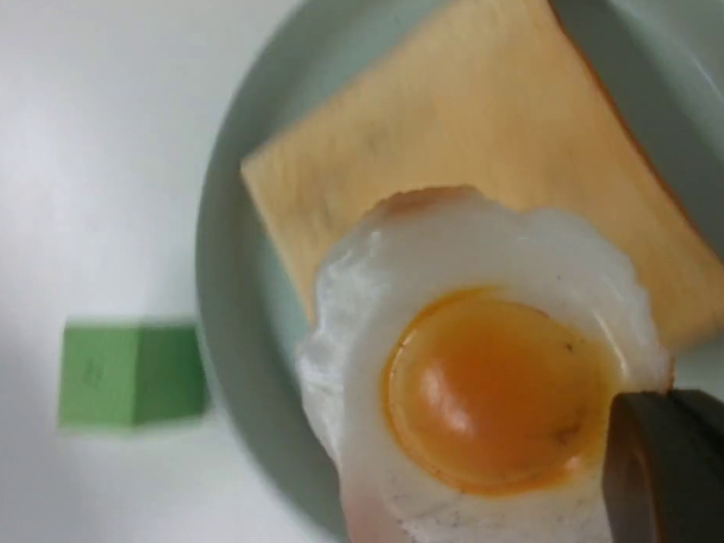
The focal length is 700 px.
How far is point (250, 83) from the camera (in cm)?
24.9
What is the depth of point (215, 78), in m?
0.28
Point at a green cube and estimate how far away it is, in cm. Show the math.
Pixel: (131, 365)
Edges: (132, 426), (133, 325)
Apparent span = sqrt((133 - 132)**2 + (426 - 325)**2) = 101 px
Physical span ~ 3.3 cm
Distance = focal length * physical span / apparent span = 700 * 3.3 / 101 = 22.9 cm
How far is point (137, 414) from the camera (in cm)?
23.7
